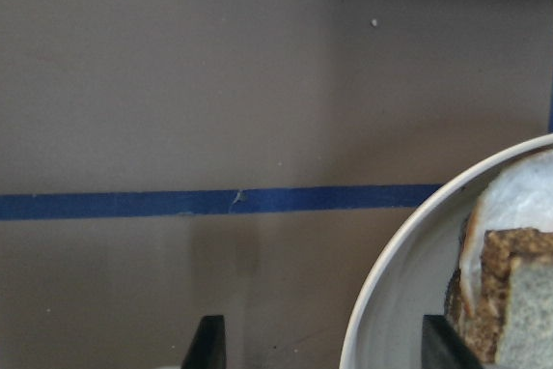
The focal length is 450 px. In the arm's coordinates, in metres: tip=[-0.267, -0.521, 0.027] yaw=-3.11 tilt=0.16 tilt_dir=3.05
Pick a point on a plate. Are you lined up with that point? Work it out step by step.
Plate: pixel (404, 286)
Going straight down, the gripper lands at: (304, 302)
Gap right in the image ≈ 0.040 m
Gap up in the image ≈ 0.009 m
Image right, in the arm's axes = (cos(yaw), sin(yaw)) = (cos(-3.11), sin(-3.11)) = (-1.000, -0.032)
Image up, in the arm's axes = (-sin(yaw), cos(yaw)) = (0.032, -1.000)
Move = gap right × image right + gap up × image up = 0.040 × (-1.000, -0.032) + 0.009 × (0.032, -1.000) = (-0.040, -0.010) m
Goal = tip + move = (-0.267, -0.521) + (-0.040, -0.010) = (-0.307, -0.531) m
Length of the move = √((-0.040)² + (-0.010)²) = 0.041 m
Lined up (within 0.02 m)? 0.041 ≥ 0.02, so no
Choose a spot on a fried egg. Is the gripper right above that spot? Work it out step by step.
Fried egg: pixel (541, 193)
Going straight down, the gripper lands at: (304, 302)
Gap right in the image ≈ 0.087 m
Gap up in the image ≈ 0.048 m
Image right, in the arm's axes = (cos(yaw), sin(yaw)) = (cos(-3.11), sin(-3.11)) = (-1.000, -0.032)
Image up, in the arm's axes = (-sin(yaw), cos(yaw)) = (0.032, -1.000)
Move = gap right × image right + gap up × image up = 0.087 × (-1.000, -0.032) + 0.048 × (0.032, -1.000) = (-0.085, -0.051) m
Goal = tip + move = (-0.267, -0.521) + (-0.085, -0.051) = (-0.352, -0.572) m
Length of the move = √((-0.085)² + (-0.051)²) = 0.099 m
Lined up (within 0.02 m)? 0.099 ≥ 0.02, so no
